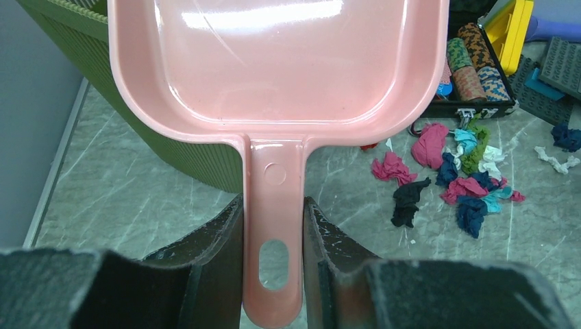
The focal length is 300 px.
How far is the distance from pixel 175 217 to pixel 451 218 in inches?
16.00

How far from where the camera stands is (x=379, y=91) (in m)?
0.14

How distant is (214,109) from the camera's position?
146mm

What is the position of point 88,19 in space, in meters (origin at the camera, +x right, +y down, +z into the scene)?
(-0.117, -0.086, 0.170)

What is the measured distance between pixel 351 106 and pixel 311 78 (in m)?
0.02

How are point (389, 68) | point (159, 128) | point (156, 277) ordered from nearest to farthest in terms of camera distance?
1. point (156, 277)
2. point (159, 128)
3. point (389, 68)

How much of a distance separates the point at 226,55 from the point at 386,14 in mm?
78

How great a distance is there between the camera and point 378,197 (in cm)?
45.2

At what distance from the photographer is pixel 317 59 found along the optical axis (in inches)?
5.58

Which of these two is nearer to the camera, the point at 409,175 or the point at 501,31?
the point at 409,175

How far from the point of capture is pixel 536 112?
1.777 ft

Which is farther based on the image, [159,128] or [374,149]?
[374,149]

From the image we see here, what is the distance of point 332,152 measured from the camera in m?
0.48

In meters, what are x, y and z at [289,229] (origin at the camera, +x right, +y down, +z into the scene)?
(0.000, 0.027, 0.126)

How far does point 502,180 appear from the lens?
457 millimetres

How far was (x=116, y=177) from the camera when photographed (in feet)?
1.41

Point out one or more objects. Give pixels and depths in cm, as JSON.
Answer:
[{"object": "pink dustpan", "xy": [274, 68], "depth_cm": 14.2}, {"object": "paper scraps", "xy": [448, 170], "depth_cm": 45.2}]

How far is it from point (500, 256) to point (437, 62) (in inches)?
17.12
